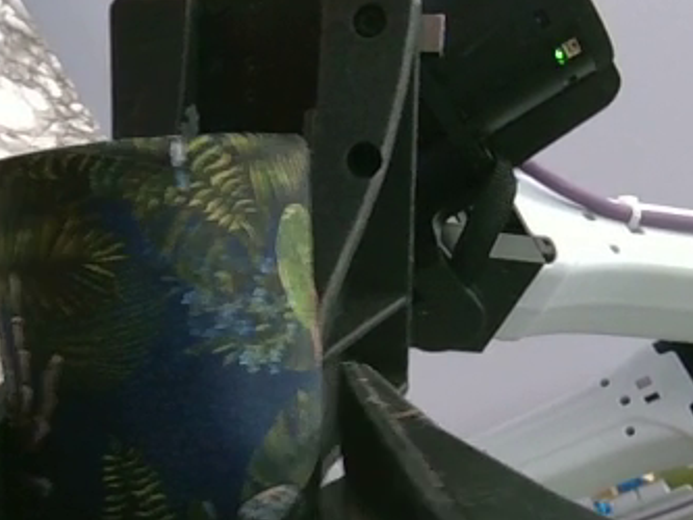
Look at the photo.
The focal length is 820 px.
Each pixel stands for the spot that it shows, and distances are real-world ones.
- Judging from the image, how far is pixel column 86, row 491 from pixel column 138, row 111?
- 118mm.
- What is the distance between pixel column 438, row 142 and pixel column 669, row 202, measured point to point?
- 560mm.
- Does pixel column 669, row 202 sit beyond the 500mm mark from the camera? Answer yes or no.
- Yes.
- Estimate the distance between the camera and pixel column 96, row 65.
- 784mm.
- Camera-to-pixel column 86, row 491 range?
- 98mm.
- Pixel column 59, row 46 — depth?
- 777mm.
